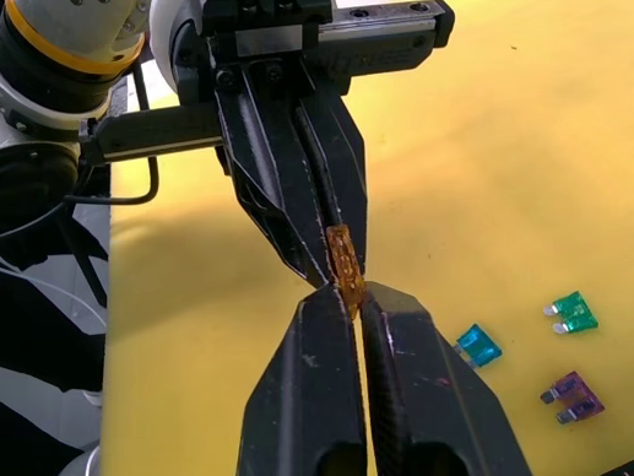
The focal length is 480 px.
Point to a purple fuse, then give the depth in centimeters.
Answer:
(572, 395), 19.8 centimeters

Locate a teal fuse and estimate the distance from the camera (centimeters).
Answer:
(477, 346), 22.0 centimeters

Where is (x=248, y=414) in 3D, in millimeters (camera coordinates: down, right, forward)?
(24, -9, 65)

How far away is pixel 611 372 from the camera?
8.26 inches

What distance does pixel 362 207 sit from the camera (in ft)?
0.38

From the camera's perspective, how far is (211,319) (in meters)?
0.29

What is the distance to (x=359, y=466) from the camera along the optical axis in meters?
0.06

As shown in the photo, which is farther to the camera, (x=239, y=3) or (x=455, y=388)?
(x=239, y=3)

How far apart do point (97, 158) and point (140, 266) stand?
0.21 m

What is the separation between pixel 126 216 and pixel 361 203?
1.003ft

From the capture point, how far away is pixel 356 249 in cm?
10.7

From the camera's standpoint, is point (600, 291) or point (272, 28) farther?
point (600, 291)

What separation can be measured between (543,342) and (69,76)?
0.25m

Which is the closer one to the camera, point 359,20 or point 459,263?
point 359,20

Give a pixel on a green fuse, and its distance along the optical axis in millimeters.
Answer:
(572,313), 222 millimeters

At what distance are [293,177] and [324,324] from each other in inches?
1.91

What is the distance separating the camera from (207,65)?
14.0 cm

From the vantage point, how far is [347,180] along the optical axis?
11.8 cm

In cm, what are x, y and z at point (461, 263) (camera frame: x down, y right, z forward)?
(1.4, 7.8, 26.4)

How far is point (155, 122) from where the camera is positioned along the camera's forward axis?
0.14 metres
